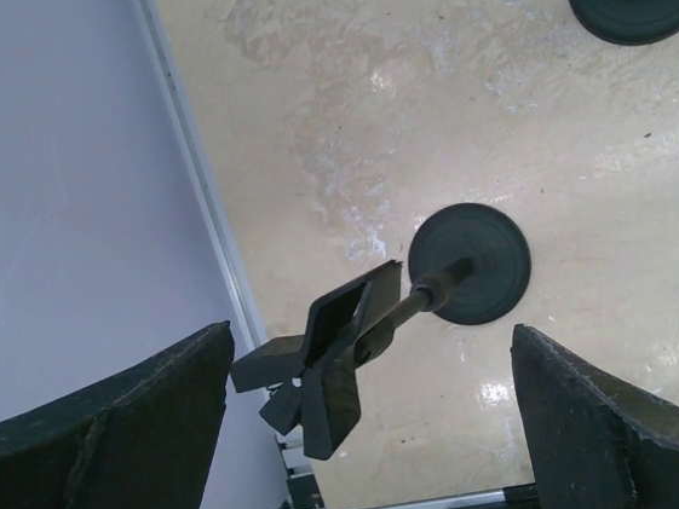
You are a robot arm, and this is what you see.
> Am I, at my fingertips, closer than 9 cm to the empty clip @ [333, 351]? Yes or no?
yes
